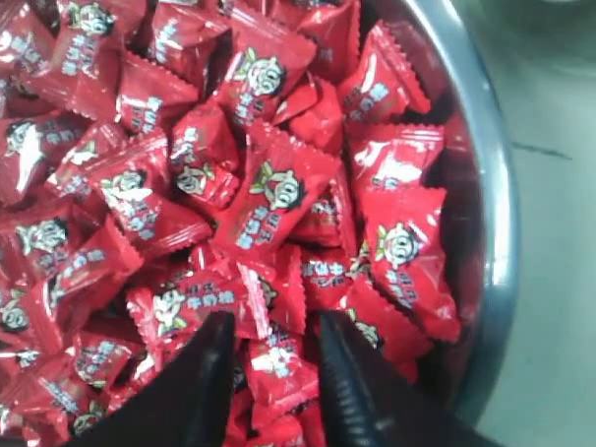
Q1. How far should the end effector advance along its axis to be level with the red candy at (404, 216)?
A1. 26 millimeters

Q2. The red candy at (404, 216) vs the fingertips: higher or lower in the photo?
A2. higher

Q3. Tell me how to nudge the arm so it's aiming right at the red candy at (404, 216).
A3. 36 millimeters right, 24 millimeters up

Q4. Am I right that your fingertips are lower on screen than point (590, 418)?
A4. no

